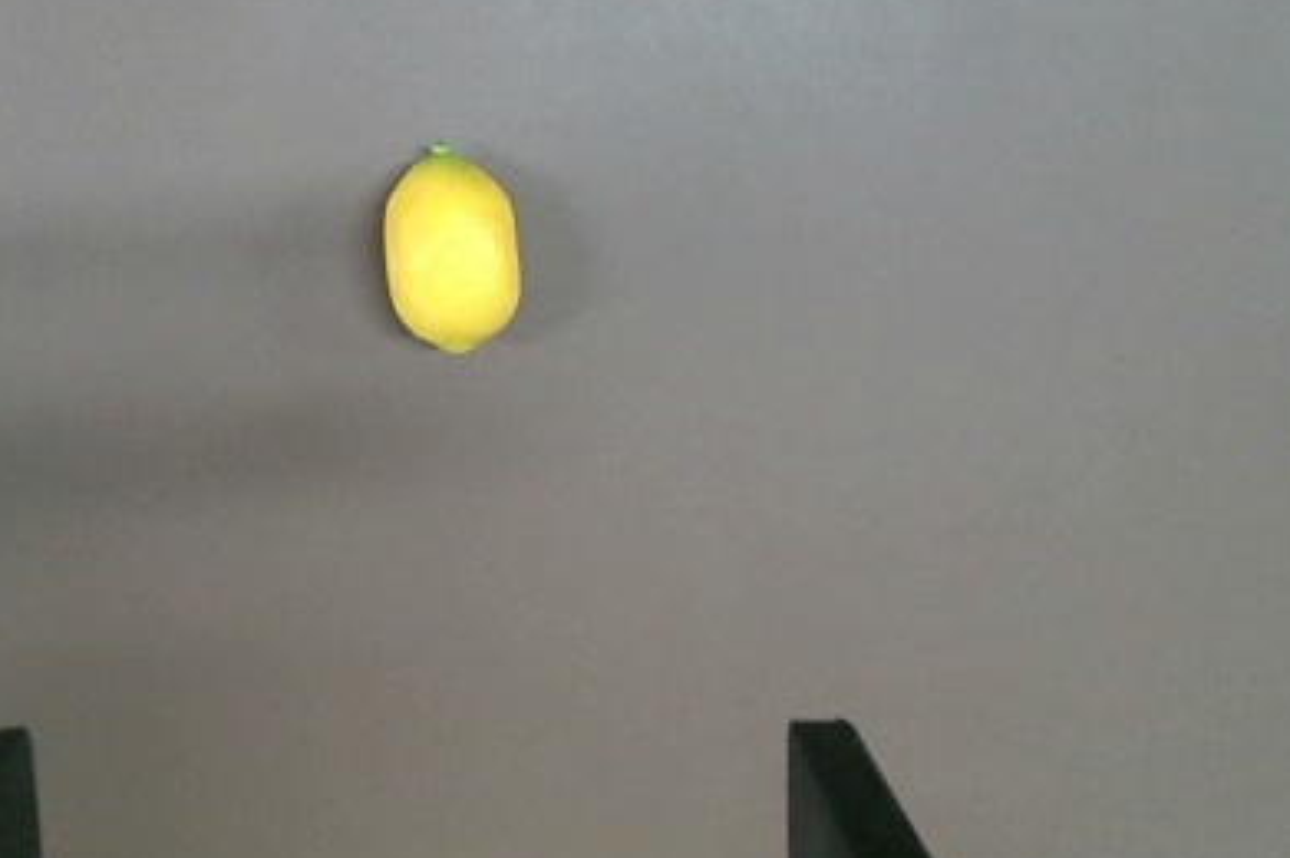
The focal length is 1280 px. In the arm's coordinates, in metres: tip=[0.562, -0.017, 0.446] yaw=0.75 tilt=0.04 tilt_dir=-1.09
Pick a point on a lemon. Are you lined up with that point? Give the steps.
Lemon: at (450, 245)
Where the gripper would land: (474, 276)
Error right in the image ≈ -0.010 m
Error up in the image ≈ 0.013 m
Image right, in the arm's axes = (cos(yaw), sin(yaw)) = (cos(0.75), sin(0.75)) = (0.732, 0.682)
Image up, in the arm's axes = (-sin(yaw), cos(yaw)) = (-0.682, 0.732)
Move = error right · image right + error up · image up = -0.010 · (0.732, 0.682) + 0.013 · (-0.682, 0.732) = (-0.016, 0.003) m
Target = tip + move = (0.562, -0.017) + (-0.016, 0.003) = (0.546, -0.014) m
Distance to move = √((-0.016)² + 0.003²) = 0.016 m
Lined up (within 0.02 m)? 0.016 < 0.02, so yes
